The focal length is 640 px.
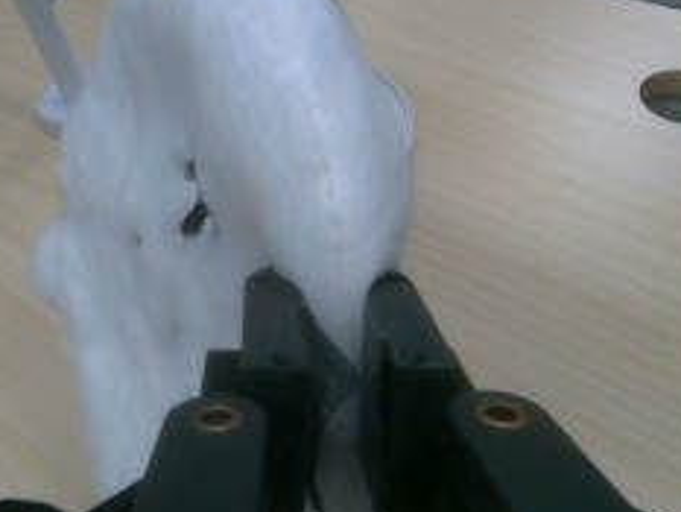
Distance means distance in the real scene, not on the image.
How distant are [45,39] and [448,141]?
254 millimetres

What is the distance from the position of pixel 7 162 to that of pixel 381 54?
10.41 inches

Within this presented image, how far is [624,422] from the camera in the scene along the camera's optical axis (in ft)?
0.935

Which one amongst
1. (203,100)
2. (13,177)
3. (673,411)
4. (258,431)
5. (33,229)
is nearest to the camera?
(258,431)

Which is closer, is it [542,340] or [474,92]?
[542,340]

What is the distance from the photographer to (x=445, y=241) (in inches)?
13.69

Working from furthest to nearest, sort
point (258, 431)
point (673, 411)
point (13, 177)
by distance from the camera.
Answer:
point (13, 177) > point (673, 411) > point (258, 431)

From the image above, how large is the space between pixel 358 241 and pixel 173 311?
6.5 cm

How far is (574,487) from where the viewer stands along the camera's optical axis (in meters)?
0.061

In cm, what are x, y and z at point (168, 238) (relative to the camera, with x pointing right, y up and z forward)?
(-4.0, 0.4, 14.3)

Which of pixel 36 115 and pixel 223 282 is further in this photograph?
pixel 36 115

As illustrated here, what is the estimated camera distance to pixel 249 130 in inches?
3.72

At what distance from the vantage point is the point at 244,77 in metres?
0.095

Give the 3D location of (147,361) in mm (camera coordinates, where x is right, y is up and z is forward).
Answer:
(-49, -27, 155)

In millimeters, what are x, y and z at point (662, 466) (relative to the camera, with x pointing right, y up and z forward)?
(130, -86, 273)

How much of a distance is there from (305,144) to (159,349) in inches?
3.17

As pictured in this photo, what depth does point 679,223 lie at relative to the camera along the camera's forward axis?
34.9 cm

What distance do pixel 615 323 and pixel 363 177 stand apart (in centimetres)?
25.8

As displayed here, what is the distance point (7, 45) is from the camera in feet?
1.586

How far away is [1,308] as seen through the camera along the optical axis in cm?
33.1

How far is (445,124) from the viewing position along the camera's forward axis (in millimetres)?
402

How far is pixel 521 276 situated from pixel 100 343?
227 millimetres

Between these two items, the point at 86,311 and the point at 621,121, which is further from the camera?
the point at 621,121
